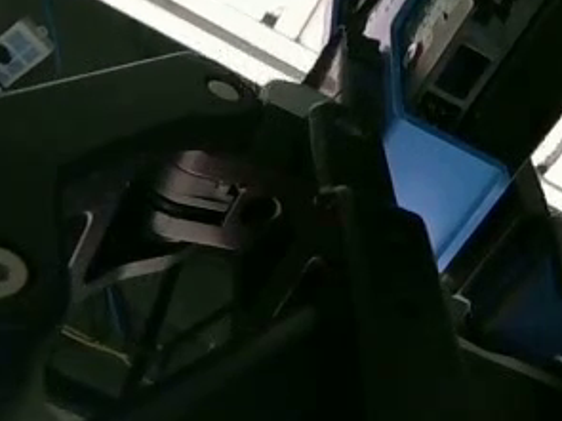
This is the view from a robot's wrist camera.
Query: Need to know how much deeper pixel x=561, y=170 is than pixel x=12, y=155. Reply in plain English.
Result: The gap is 15.6 inches.
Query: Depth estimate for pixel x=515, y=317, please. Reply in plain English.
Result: Roughly 4.6 inches.
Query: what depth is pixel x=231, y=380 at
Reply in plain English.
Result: I'd say 2.9 inches.
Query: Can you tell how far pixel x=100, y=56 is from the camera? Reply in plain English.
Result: Roughly 54.2 inches from the viewpoint.
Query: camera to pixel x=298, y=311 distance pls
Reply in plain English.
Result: Estimated at 3.4 inches.
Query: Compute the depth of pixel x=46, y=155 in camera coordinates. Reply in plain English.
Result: Pixel x=46, y=155 sits about 3.3 inches away.
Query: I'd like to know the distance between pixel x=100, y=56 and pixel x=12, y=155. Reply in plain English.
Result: Approximately 53.3 inches.
